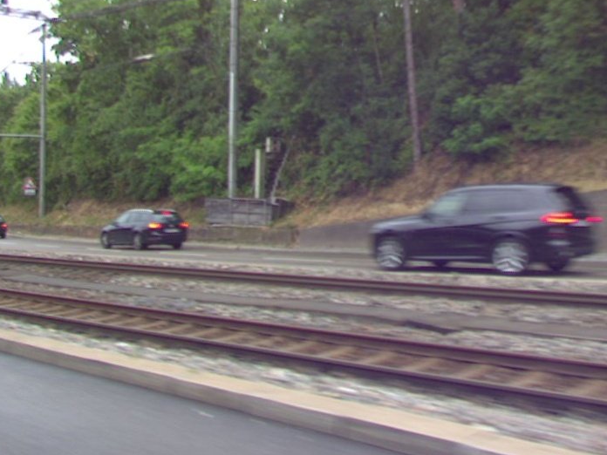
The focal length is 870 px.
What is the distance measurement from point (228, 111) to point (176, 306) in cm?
2455

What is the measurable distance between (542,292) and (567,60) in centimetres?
1241

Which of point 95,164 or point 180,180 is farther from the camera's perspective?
point 95,164

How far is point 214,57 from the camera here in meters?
41.3

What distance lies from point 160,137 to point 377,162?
13.9m

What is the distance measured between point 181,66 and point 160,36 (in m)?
1.67

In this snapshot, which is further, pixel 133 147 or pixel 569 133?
pixel 133 147

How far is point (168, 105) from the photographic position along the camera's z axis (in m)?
44.0

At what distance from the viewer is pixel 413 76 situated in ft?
112

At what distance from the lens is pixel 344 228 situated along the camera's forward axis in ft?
94.2

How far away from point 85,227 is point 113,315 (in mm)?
33670

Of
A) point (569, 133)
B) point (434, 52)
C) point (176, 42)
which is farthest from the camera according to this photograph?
point (176, 42)

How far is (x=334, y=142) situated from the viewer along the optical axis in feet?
107

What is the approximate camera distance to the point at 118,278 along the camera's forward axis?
1929cm

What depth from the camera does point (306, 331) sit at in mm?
10786

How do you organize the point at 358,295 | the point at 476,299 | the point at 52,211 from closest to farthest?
the point at 476,299 < the point at 358,295 < the point at 52,211

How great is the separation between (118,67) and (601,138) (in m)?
28.9

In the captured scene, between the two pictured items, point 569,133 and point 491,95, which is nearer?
point 569,133

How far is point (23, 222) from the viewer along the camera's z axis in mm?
60689

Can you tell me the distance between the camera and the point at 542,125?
25.3m

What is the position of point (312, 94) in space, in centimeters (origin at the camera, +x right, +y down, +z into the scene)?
(34, -416, 2803)

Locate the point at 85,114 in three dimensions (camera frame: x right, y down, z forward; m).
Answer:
(-11.54, -5.95, 48.40)

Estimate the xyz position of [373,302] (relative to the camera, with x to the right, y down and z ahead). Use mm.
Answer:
(1026, 1053, 12489)
